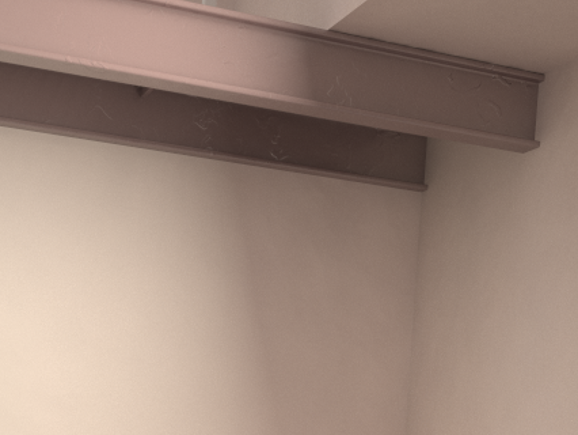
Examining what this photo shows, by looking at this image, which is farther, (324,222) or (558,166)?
(324,222)

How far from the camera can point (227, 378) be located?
4040 mm

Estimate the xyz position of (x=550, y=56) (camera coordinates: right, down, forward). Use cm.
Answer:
(72, -43, 361)

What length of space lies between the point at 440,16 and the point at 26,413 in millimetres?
1668

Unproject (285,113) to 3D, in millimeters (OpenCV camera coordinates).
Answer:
(-10, -322, 4238)

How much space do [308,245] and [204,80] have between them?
0.99 m

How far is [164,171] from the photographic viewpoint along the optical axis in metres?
4.07

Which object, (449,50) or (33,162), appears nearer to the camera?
(449,50)

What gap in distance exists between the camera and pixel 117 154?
4022 millimetres

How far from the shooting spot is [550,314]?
3.52 m

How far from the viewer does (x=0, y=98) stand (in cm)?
390

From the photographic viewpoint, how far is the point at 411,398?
4240 millimetres

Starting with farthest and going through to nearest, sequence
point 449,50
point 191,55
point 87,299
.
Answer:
1. point 87,299
2. point 449,50
3. point 191,55

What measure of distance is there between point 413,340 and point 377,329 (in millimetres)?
134

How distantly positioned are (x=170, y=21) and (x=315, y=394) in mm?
1360

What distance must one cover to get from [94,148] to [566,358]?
1.60m

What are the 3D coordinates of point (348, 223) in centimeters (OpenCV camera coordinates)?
(20, 3, 428)

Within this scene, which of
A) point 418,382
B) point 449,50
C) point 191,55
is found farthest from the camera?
point 418,382

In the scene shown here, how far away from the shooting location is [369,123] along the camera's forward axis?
11.8ft

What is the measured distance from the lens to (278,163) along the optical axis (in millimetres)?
4169

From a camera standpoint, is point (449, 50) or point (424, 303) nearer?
point (449, 50)

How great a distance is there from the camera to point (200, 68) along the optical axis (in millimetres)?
3406

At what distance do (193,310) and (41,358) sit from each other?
517 millimetres
